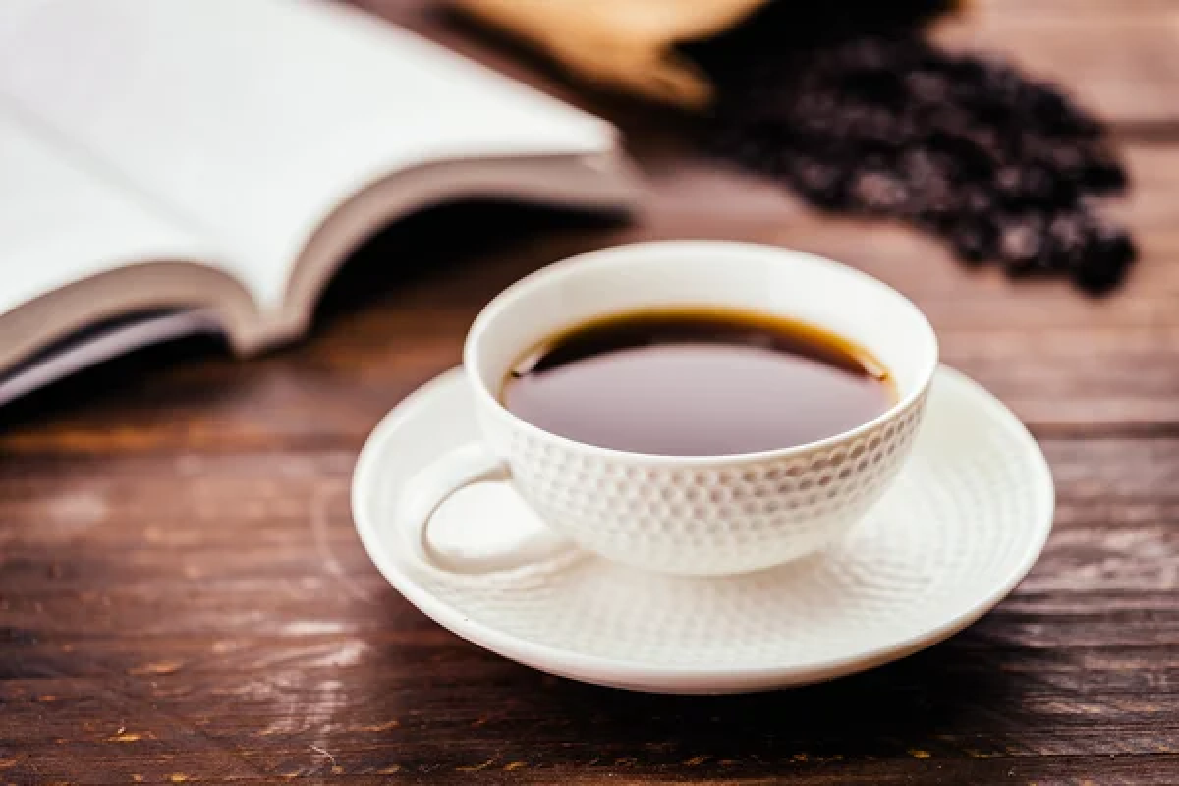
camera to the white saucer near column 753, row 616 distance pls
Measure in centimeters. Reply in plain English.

44.6 cm.

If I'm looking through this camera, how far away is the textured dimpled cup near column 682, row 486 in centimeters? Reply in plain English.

Somewhere near 42.3 cm.

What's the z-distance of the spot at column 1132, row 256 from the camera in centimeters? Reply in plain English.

Somewhere near 64.0 cm.

